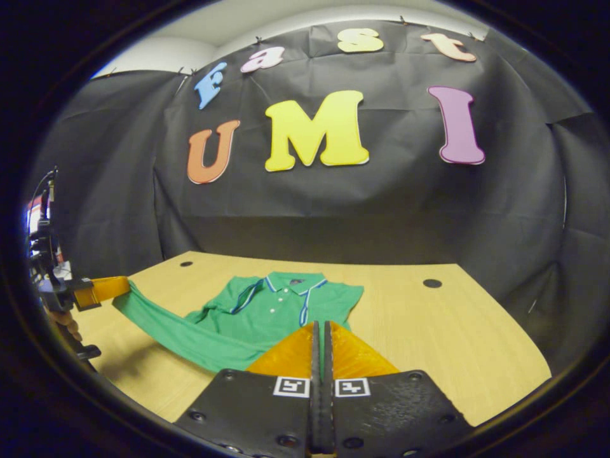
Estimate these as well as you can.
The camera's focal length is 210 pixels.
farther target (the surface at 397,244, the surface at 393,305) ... The surface at 397,244
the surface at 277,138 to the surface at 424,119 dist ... 49 cm
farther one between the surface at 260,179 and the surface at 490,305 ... The surface at 260,179
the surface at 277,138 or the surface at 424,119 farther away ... The surface at 277,138
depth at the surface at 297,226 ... 66 cm
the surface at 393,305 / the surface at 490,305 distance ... 25 cm
